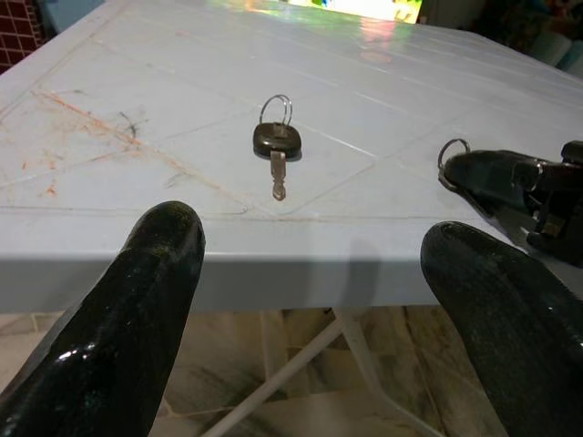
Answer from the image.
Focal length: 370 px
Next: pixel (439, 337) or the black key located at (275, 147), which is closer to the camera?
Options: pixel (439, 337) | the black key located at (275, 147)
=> the black key located at (275, 147)
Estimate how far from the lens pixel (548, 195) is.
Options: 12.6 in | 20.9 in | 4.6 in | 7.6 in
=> 7.6 in
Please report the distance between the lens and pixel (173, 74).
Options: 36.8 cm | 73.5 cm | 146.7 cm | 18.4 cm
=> 36.8 cm
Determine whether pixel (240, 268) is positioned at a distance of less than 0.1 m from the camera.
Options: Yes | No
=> No
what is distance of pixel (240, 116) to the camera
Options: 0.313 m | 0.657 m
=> 0.313 m
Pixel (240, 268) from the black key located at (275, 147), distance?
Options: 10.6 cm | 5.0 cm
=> 10.6 cm
